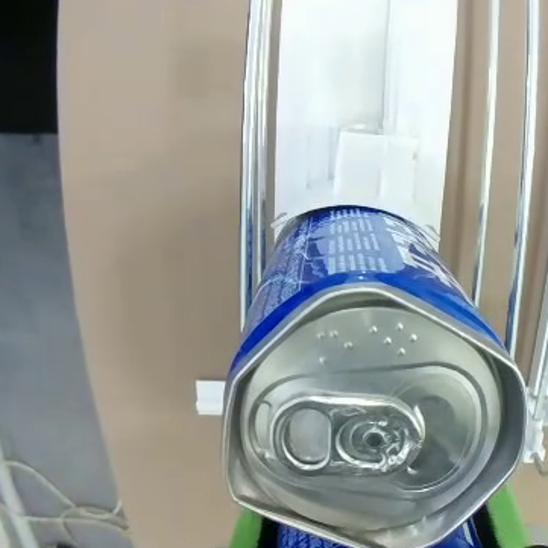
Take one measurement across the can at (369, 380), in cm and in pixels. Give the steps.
Actual size ≈ 5.0 cm
Edge pixels: (243, 336), (524, 434)
Apparent size = √((524 - 243)² + (434 - 336)²) = 298 px
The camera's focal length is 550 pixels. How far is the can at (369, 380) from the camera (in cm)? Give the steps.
Depth = focal length · actual size / apparent size = 550 · 5.0 / 298 = 9.2 cm
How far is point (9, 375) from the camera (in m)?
1.225
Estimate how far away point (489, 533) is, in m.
0.118
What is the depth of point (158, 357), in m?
0.238
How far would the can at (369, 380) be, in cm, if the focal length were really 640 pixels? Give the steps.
Depth = focal length · actual size / apparent size = 640 · 5.0 / 298 = 10.7 cm
